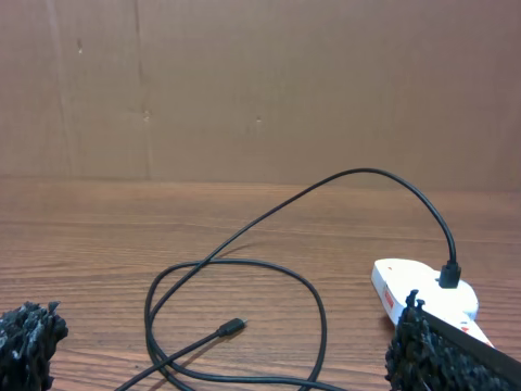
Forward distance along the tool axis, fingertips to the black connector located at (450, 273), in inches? 6.5 in
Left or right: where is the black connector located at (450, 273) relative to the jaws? right
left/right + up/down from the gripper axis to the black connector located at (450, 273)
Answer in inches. 7.2 in right and 4.2 in down
